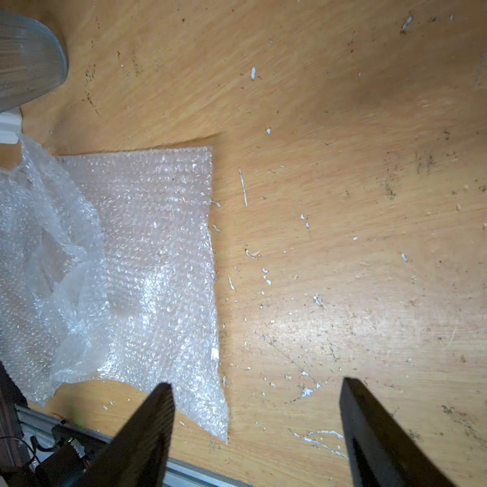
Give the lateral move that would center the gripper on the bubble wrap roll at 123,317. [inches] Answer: left: 6.9 in
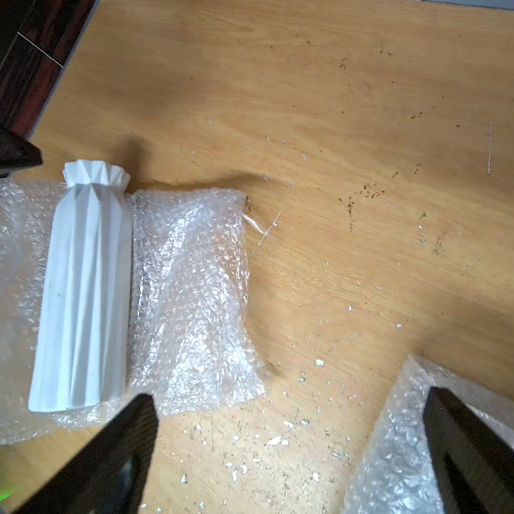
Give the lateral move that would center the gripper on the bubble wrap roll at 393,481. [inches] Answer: right: 2.7 in
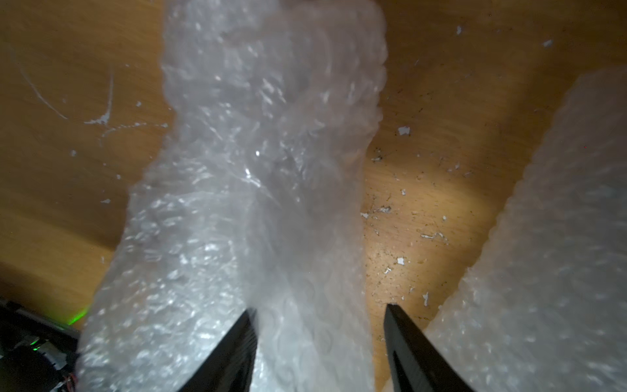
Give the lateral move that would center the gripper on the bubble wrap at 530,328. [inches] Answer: right: 3.5 in
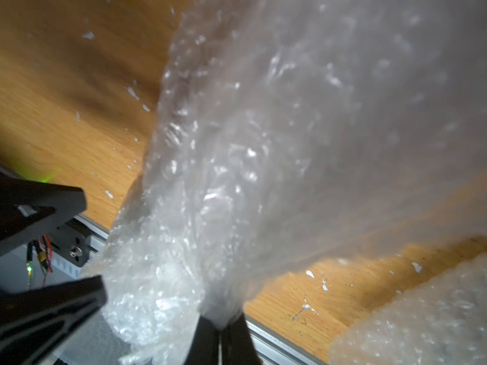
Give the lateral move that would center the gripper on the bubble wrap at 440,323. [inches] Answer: right: 5.1 in
